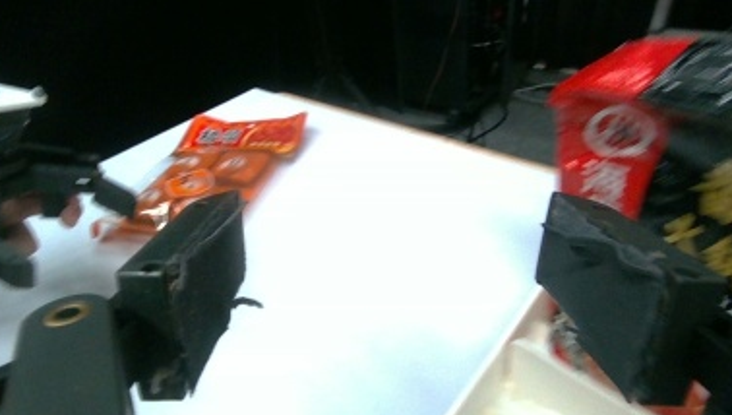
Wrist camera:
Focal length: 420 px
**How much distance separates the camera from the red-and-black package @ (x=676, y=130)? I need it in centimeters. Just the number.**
17.0

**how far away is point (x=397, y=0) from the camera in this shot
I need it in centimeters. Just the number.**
150.5

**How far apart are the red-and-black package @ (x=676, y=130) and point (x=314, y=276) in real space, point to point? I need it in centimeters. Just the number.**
27.9

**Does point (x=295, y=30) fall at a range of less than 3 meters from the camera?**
Yes.

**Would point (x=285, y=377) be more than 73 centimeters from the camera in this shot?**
No.

